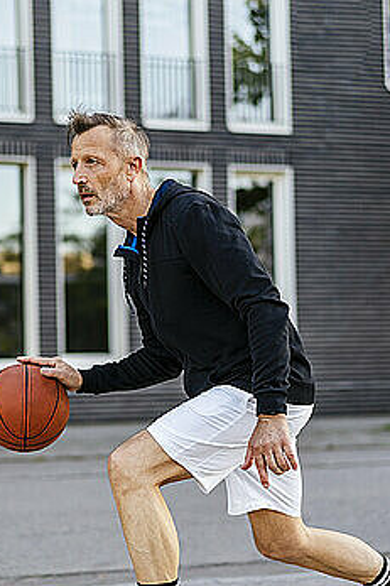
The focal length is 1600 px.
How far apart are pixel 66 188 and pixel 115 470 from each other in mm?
18681

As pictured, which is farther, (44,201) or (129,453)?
(44,201)

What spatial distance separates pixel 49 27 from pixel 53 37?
16 centimetres

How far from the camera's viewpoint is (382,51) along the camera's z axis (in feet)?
81.5

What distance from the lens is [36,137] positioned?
23.4 m

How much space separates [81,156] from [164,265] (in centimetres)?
47

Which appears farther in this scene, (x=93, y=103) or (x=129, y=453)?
(x=93, y=103)

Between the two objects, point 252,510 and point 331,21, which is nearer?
point 252,510

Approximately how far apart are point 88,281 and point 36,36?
12.1ft

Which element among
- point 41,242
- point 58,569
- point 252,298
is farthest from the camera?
point 41,242

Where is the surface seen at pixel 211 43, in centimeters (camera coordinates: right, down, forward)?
(26, -382, 2460)

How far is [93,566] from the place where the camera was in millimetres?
8588

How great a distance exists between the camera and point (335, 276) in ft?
82.9

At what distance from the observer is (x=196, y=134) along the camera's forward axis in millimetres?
24375

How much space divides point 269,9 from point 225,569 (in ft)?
58.0

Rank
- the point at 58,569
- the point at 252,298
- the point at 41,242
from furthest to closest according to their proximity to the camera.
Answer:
1. the point at 41,242
2. the point at 58,569
3. the point at 252,298

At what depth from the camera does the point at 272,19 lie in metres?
25.1

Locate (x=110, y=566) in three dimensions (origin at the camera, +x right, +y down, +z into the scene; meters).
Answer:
(-0.46, 1.48, 8.58)

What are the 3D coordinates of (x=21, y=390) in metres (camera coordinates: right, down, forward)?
(-0.61, 0.34, 5.59)

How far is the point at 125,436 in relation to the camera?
799 inches

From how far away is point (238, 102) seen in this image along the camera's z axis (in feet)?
81.4

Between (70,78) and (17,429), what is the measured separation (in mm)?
18615

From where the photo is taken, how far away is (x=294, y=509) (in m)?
5.31
